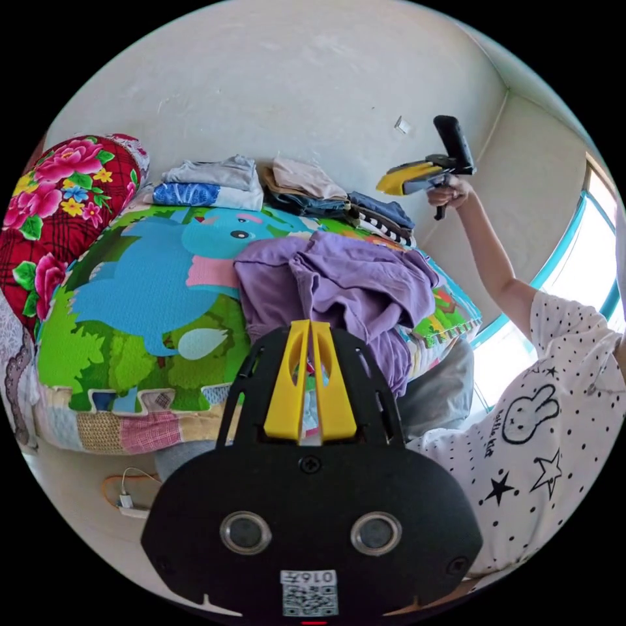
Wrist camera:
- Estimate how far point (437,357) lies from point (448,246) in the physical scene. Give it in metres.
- 1.944m
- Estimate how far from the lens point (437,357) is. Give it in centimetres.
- 56.4cm
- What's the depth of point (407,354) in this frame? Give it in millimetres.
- 398mm
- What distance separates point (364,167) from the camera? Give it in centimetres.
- 108.4cm
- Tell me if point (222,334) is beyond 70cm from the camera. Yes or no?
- No
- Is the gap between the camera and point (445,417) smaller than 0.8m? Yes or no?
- Yes
